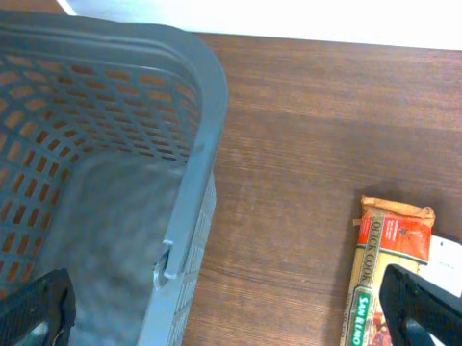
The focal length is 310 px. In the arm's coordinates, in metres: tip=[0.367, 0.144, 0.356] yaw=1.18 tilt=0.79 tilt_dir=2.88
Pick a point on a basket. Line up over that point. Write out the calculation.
Basket: at (72, 104)
Spot straight below the gripper: (260, 281)
Error right in the image: about -0.211 m
Error up in the image: about 0.197 m
Image right, in the arm's axes = (cos(yaw), sin(yaw)) = (cos(1.18), sin(1.18)) = (0.381, 0.925)
Image up, in the arm's axes = (-sin(yaw), cos(yaw)) = (-0.925, 0.381)
Move = error right * image right + error up * image up = -0.211 * (0.381, 0.925) + 0.197 * (-0.925, 0.381) = (-0.263, -0.120) m
New position = tip + move = (0.367, 0.144) + (-0.263, -0.120) = (0.104, 0.024) m
Length of the move = sqrt((-0.263)^2 + (-0.120)^2) = 0.289 m
Lined up before moving (within 0.02 m)? 0.289 >= 0.02, so no
